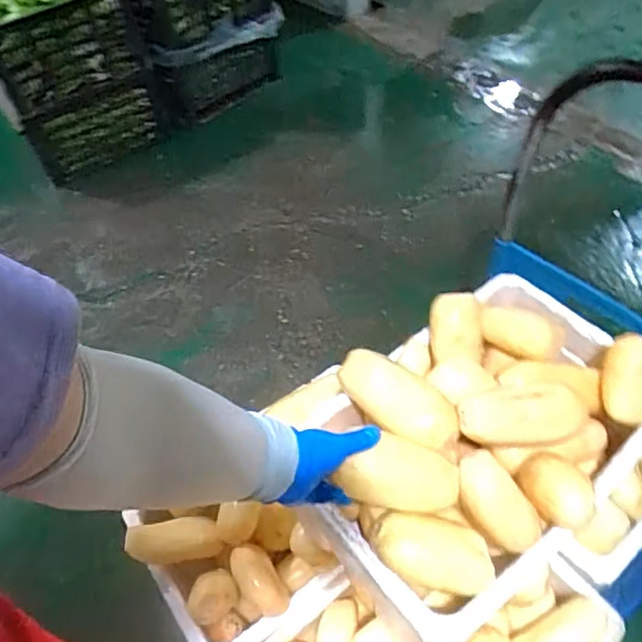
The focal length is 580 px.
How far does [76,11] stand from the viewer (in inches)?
68.88

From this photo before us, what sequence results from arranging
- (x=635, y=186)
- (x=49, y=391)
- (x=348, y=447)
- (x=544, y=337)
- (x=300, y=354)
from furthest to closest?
(x=635, y=186)
(x=300, y=354)
(x=544, y=337)
(x=348, y=447)
(x=49, y=391)

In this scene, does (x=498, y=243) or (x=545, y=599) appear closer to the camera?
(x=545, y=599)

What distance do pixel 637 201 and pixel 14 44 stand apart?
2.119 metres

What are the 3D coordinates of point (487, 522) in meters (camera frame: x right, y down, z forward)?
(0.187, 0.227, 0.666)

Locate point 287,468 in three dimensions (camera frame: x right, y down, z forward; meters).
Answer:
(-0.030, 0.130, 0.520)

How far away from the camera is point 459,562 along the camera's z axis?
619mm

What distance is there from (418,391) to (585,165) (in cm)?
176.5

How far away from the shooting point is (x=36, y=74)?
5.869ft

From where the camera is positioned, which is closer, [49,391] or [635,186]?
[49,391]

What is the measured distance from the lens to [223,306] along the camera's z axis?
1.753 metres

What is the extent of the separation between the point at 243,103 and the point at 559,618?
6.582ft

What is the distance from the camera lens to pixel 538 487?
672 millimetres

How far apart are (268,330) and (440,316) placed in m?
0.965

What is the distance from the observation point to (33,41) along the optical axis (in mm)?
1783

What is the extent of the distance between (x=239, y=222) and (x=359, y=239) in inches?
15.67

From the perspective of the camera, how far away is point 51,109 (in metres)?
1.844

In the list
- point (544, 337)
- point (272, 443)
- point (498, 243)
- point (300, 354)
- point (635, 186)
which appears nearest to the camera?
point (272, 443)

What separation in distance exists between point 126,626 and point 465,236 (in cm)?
144.5

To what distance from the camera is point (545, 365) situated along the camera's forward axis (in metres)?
0.761

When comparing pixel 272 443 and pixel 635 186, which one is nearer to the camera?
pixel 272 443

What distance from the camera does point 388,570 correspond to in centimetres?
63.6

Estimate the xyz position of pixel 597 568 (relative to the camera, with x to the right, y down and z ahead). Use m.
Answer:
(0.414, 0.371, 0.891)
